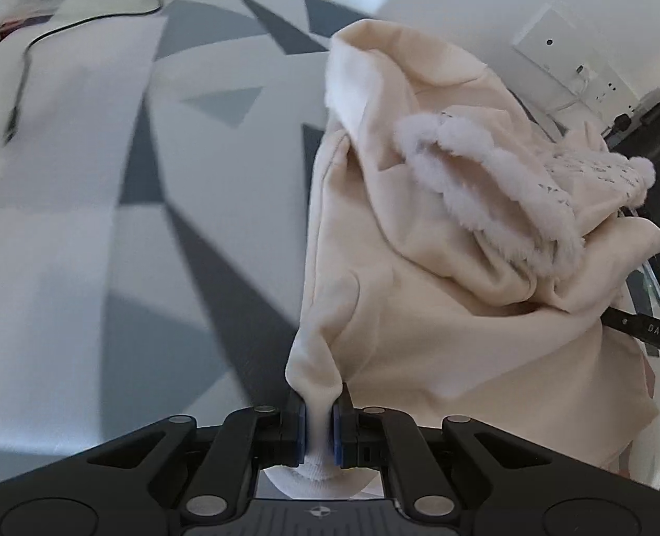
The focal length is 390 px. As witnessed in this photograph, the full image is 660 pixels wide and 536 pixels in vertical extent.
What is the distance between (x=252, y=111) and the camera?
0.764ft

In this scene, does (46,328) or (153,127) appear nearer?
(46,328)

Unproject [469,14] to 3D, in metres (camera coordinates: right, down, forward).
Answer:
(0.180, -0.333, 0.405)

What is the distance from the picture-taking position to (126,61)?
0.215 m

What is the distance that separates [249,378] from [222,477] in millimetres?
88

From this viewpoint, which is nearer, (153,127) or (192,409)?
(192,409)

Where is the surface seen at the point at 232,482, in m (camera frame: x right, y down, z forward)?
(-0.018, 0.040, 0.064)

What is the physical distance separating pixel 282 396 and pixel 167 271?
0.241ft

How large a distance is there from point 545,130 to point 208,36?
18.41 inches

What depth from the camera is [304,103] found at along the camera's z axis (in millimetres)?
257

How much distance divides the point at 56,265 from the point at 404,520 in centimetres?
16.3

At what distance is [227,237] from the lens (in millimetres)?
181

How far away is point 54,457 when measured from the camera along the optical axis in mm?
104

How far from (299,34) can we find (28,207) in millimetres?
273

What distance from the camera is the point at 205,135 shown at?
0.208 meters

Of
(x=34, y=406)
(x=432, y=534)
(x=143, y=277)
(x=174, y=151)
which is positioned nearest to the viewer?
(x=432, y=534)

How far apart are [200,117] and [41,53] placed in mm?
149

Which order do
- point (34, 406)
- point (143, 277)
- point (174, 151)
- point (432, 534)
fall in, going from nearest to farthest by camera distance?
point (432, 534)
point (34, 406)
point (143, 277)
point (174, 151)

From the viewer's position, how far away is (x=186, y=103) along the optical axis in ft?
0.705

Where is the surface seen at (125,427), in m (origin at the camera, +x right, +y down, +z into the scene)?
(-0.076, 0.058, 0.122)

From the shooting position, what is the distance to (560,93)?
508 mm

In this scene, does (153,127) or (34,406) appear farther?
(153,127)

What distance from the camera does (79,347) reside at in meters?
0.129
